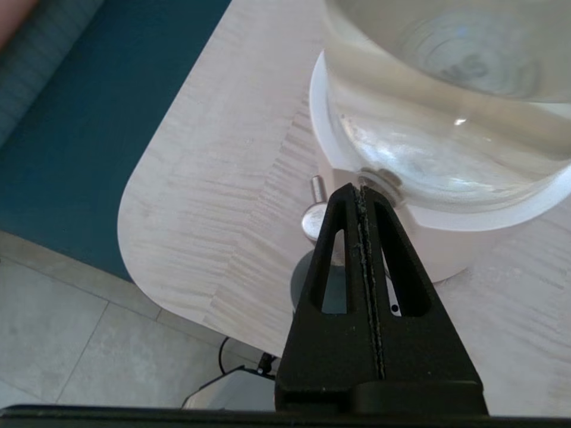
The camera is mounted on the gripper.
From the camera, how far is the spot at 151,168? Answer: 55.0 cm.
Farther one, the spot at 262,393 or the spot at 113,378? Answer: The spot at 113,378.
Depth of the spot at 11,382 from the viewer? Answer: 129.8 cm.
Find which of the spot at 47,170 and the spot at 110,332 lies farther from the camera. Answer: The spot at 110,332.
Compute the depth of the spot at 362,134 in camera coordinates. Answer: 22.5 cm.
How far apart, point to point, are the spot at 47,170 and the spot at 362,134? Answer: 94.0 cm.
